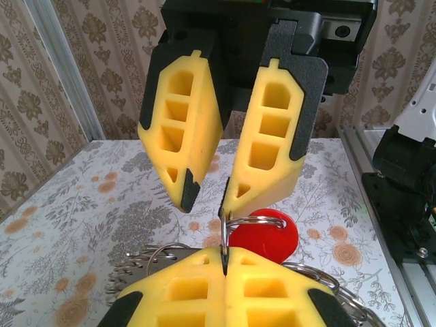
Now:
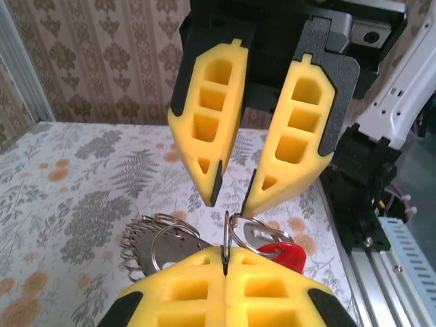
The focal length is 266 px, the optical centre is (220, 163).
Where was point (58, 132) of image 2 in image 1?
[107, 149]
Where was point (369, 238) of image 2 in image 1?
[423, 249]
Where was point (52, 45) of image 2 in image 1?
[103, 71]
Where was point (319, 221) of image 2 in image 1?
[363, 230]
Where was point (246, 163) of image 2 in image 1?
hidden
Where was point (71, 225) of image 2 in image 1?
[117, 232]
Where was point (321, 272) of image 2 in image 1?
[367, 284]
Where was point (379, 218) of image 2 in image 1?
[434, 227]
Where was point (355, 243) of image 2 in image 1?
[406, 254]
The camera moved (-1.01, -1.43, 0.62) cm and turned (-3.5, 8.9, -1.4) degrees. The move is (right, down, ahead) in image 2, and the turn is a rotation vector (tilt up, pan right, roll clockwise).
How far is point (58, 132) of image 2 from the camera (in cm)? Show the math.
Same point in image 1: (107, 149)
Lens distortion: small
Corrected for the turn = (107, 149) rotated by (3.5, -8.9, 1.4) degrees = (54, 127)
Shift in y = 127 - 132 = -5 px, too small to triangulate
Depth by eye: about 67.7 cm
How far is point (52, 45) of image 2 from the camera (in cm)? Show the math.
Same point in image 1: (103, 71)
Lens distortion: small
Corrected for the turn = (103, 71) rotated by (3.5, -8.9, 1.4) degrees = (49, 40)
Shift in y = 40 - 45 = -5 px, too small to triangulate
Depth by eye: about 65.2 cm
